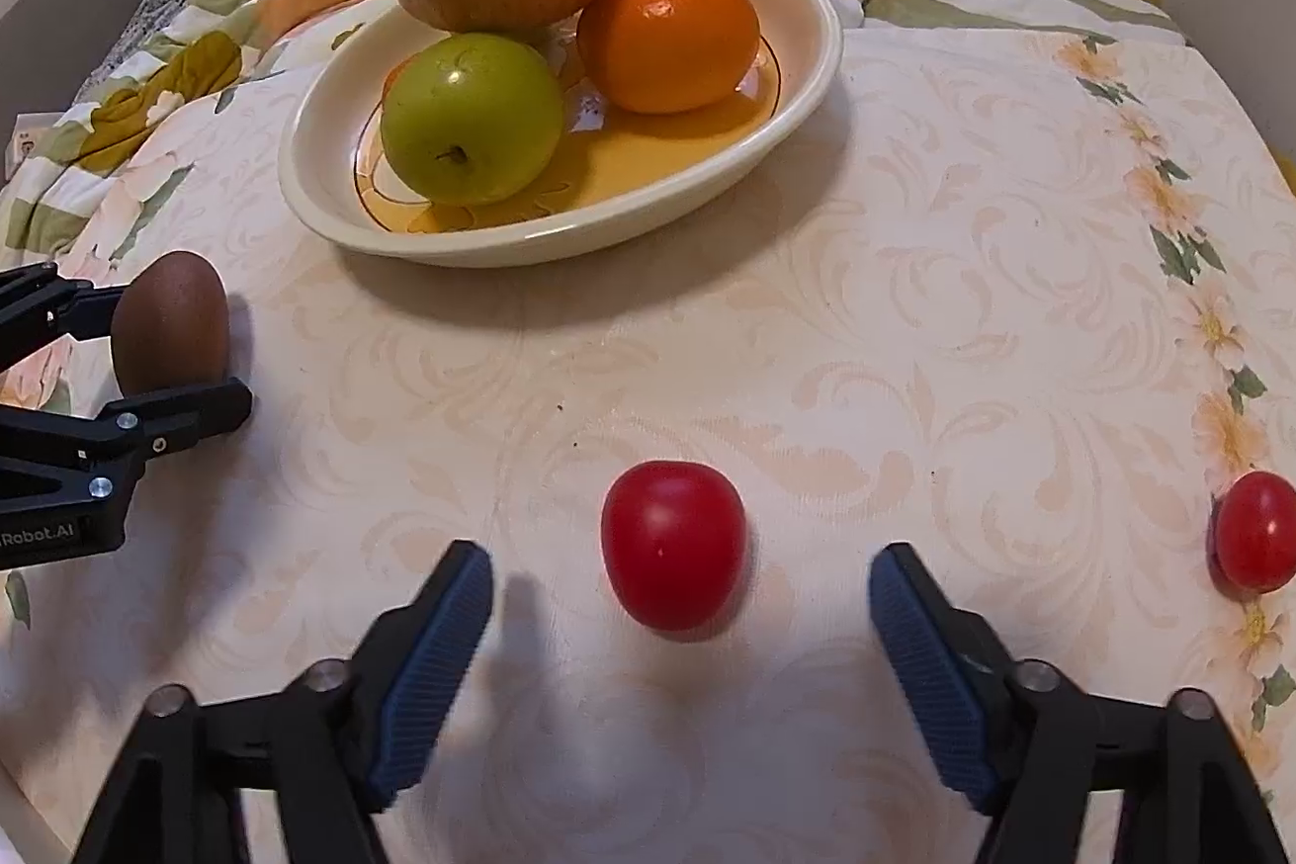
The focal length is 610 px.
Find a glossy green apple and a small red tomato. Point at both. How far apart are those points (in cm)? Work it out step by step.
Glossy green apple: at (475, 110), depth ~ 14.0 cm
Small red tomato: at (673, 525), depth ~ 11.4 cm
Offset across the image ~ 11.2 cm
Depth offset = 14.0 - 11.4 = 2.6 cm
Straight-line distance = sqrt(offset across the image**2 + depth offset**2) = sqrt(11.2**2 + 2.6**2) = 11.5 cm
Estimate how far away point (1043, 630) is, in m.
0.12
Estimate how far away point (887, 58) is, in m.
0.21
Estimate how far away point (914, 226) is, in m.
0.17
